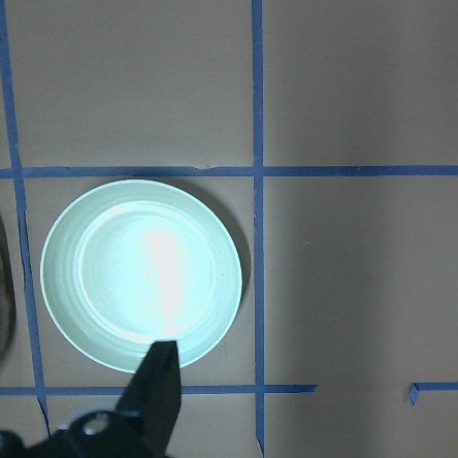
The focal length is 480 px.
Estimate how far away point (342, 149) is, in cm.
48.1
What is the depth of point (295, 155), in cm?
48.1
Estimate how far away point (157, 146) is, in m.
0.477
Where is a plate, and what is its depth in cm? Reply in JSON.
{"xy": [140, 263], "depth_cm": 49.5}
